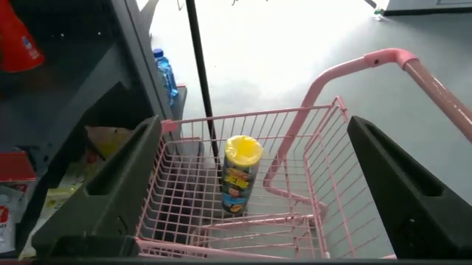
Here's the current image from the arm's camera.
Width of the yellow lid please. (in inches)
I'd estimate 2.6 inches.
